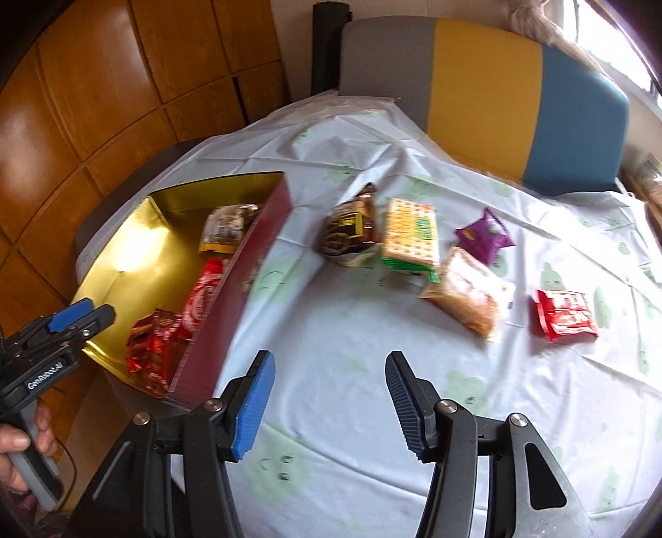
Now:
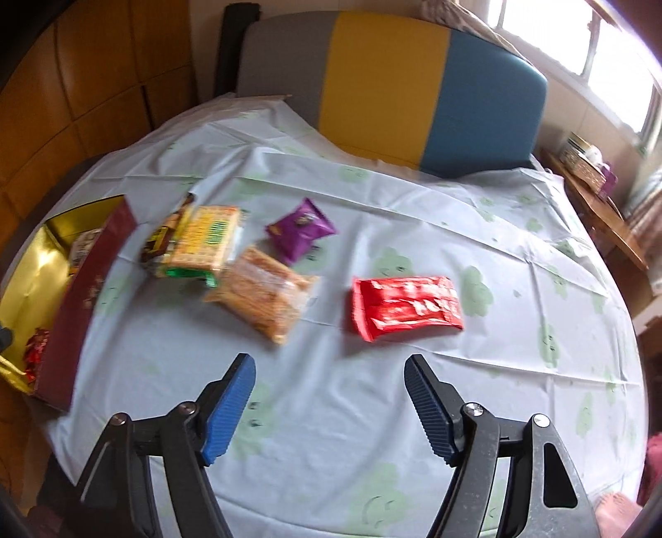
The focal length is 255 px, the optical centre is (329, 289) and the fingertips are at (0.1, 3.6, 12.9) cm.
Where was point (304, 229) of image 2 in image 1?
[495, 238]
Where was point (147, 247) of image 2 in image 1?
[342, 231]
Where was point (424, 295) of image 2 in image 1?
[578, 306]
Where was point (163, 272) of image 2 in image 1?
[364, 261]
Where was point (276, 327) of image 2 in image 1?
[490, 327]
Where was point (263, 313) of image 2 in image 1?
[482, 313]
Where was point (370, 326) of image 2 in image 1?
[550, 330]
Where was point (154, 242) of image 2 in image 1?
[353, 227]
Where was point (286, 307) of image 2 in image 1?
[496, 308]
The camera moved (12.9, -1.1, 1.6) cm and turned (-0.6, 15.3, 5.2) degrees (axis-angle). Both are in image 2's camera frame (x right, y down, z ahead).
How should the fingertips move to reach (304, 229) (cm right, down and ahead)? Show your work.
In image 1: (495, 238)
Lens distortion: too large to triangulate
Depth by eye: about 24.2 cm
Right of the camera = (x - centre x) * depth / focal length = (304 - 329) * 24.2 / 255 = -2.4 cm
Down from the camera = (y - centre y) * depth / focal length = (229 - 289) * 24.2 / 255 = -5.7 cm
From the fingertips = (right, down, depth) - fingertips = (-2.4, -5.7, 24.2) - (0.1, 3.6, 12.9) = (-2.5, -9.3, 11.3) cm
Is that point where the fingertips would close? no
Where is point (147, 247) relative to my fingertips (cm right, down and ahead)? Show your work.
In image 1: (342, 231)
Lens distortion: too large to triangulate
Depth by eye: about 20.6 cm
Right of the camera: about -18.2 cm
Down from the camera: about -4.2 cm
From the fingertips = (right, down, depth) - fingertips = (-18.2, -4.2, 20.6) - (0.1, 3.6, 12.9) = (-18.3, -7.8, 7.7) cm
Is that point where the fingertips would close? no
